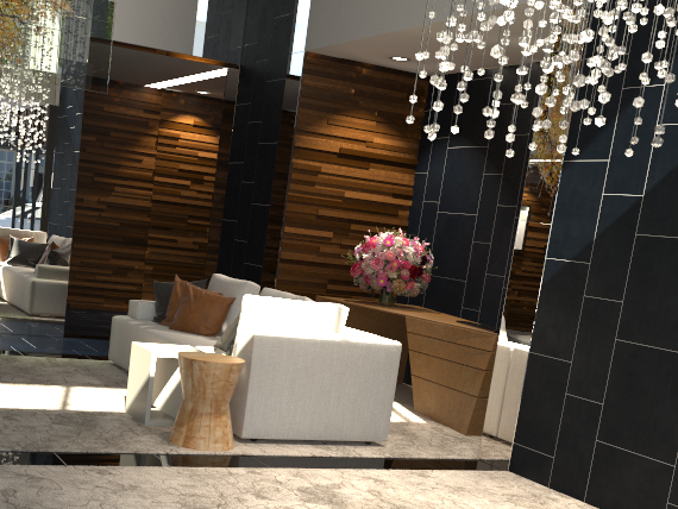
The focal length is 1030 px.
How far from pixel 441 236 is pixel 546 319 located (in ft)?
10.9

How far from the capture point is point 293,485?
5148mm

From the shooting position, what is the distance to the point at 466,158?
30.4 feet

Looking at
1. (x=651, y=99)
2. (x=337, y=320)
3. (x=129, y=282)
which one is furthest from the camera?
(x=129, y=282)

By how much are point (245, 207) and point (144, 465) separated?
16.7 feet

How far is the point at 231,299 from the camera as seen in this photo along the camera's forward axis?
306 inches

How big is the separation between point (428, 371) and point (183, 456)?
9.45ft

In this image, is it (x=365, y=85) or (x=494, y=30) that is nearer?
(x=494, y=30)

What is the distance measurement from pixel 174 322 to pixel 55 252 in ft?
7.88

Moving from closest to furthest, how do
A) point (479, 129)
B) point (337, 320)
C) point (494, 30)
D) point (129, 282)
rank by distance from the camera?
point (337, 320) < point (494, 30) < point (479, 129) < point (129, 282)

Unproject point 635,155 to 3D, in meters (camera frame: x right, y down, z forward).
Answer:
(1.55, -0.50, 5.77)

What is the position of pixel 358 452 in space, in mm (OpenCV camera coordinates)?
(126, 1203, 6207)

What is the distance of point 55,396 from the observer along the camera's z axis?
6.67 metres

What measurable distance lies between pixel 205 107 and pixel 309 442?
7891 millimetres

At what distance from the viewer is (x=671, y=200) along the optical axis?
5.51m

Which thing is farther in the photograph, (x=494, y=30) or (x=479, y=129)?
(x=479, y=129)

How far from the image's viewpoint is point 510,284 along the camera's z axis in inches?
256

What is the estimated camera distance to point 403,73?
9.75 m

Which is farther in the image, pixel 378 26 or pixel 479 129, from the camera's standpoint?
pixel 479 129

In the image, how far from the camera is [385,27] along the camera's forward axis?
26.7 feet

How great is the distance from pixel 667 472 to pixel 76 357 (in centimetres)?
514

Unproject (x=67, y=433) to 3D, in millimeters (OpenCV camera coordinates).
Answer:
(-1533, 998, 5620)

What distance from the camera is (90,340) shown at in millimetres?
9809
